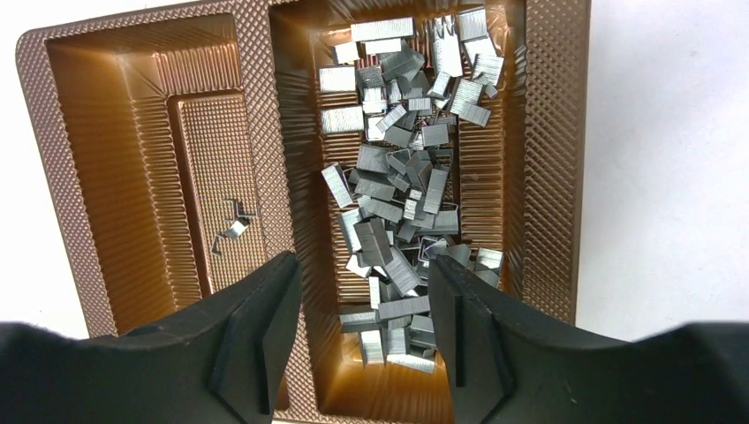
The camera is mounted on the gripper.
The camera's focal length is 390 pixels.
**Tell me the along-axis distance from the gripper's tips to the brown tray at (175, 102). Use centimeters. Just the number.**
10.3

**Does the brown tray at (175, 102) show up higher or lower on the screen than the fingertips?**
higher

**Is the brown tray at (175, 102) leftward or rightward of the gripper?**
left

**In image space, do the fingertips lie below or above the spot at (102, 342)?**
above

